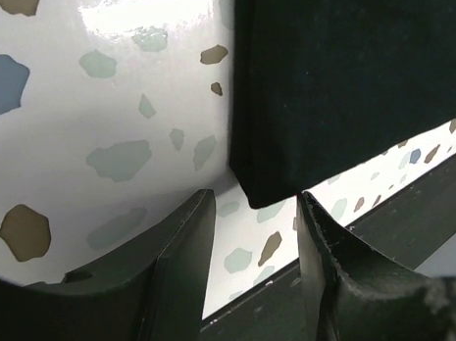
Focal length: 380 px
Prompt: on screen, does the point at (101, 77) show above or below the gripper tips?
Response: Above

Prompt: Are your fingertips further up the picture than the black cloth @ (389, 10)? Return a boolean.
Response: False

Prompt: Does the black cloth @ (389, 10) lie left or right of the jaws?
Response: right

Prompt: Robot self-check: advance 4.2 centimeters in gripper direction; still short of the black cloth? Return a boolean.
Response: True

